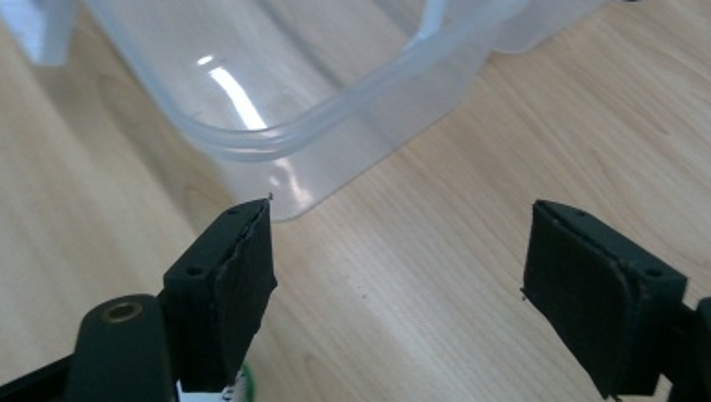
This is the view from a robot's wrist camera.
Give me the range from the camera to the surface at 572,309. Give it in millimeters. About 83 mm
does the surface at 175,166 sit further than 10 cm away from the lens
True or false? True
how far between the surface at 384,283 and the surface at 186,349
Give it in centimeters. About 15.7 cm
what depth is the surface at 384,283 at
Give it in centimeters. About 22.0 cm
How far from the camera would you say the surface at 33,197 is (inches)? About 8.7 in
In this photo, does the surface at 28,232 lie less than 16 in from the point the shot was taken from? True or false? True
